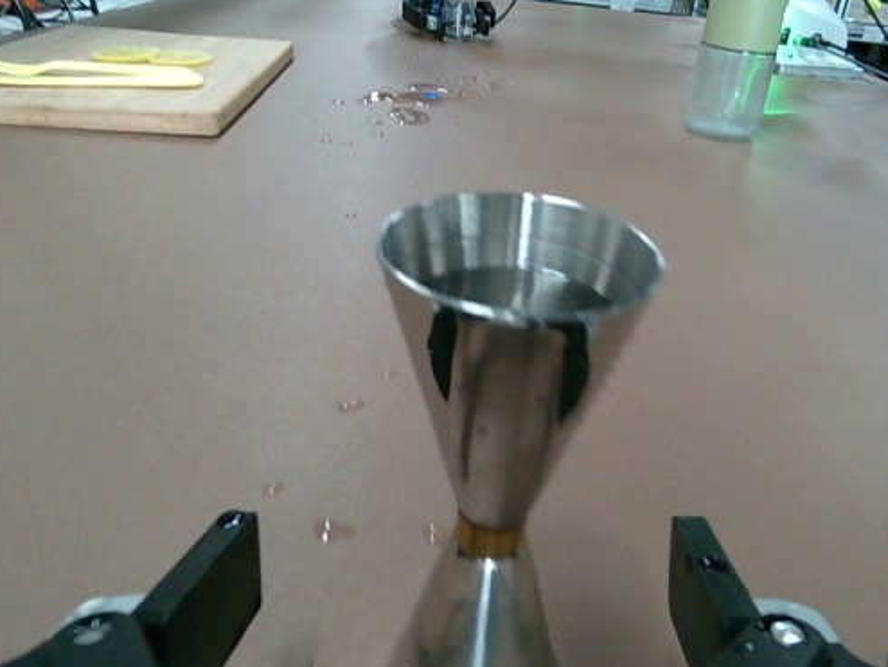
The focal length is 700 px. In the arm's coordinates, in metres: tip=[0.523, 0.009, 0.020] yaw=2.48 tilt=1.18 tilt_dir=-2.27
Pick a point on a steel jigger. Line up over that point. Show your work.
Steel jigger: at (515, 401)
Spot straight below the gripper: (467, 527)
Error right in the picture ≈ 0.008 m
Error up in the picture ≈ -0.013 m (measured parallel to the ground, though from here the point appears above the landing spot)
Picture right, in the arm's axes = (cos(yaw), sin(yaw)) = (cos(2.48), sin(2.48)) = (-0.789, 0.614)
Picture up, in the arm's axes = (-sin(yaw), cos(yaw)) = (-0.614, -0.789)
Move = error right × picture right + error up × picture up = 0.008 × (-0.789, 0.614) + (-0.013) × (-0.614, -0.789) = (0.002, 0.015) m
Goal = tip + move = (0.523, 0.009) + (0.002, 0.015) = (0.525, 0.024) m
Distance to move = √(0.002² + 0.015²) = 0.015 m
Already lined up (within 0.02 m)? 0.015 < 0.02, so yes
